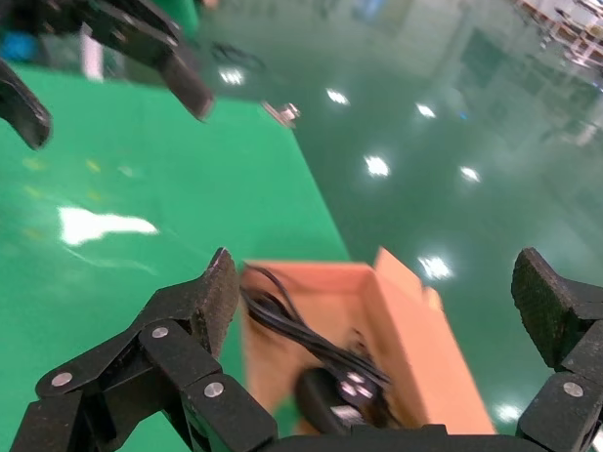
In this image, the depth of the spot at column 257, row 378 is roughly 19 inches.
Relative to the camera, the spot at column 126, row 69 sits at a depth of 90 inches.
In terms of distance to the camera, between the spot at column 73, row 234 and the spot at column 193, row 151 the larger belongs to the spot at column 193, row 151.
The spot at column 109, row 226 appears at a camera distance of 22 inches.
